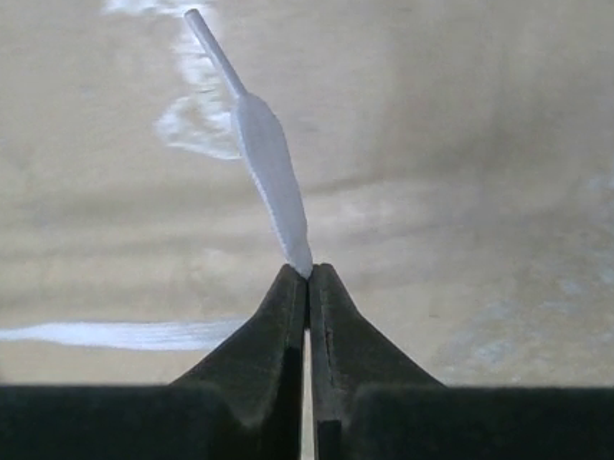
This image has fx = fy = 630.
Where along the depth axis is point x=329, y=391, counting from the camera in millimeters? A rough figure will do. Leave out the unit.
77
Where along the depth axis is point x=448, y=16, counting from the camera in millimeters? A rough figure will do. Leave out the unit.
143
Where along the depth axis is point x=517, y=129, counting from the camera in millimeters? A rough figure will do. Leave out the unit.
150
